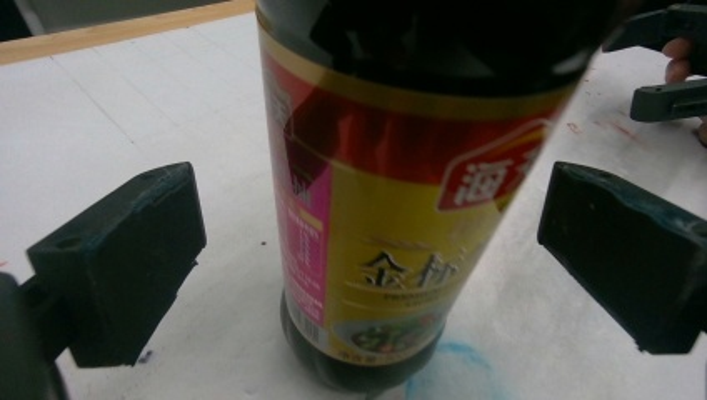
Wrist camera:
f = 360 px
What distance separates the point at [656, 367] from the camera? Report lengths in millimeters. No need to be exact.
168 mm
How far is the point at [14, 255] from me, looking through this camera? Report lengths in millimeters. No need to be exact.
165 mm
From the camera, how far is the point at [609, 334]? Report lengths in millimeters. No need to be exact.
175 mm
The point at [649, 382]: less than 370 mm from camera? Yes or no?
Yes
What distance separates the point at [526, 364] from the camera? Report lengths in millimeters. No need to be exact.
162 mm
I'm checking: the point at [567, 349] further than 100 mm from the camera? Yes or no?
Yes
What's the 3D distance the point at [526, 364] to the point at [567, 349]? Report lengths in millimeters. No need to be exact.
24 mm
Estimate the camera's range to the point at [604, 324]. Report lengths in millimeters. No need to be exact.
178 mm
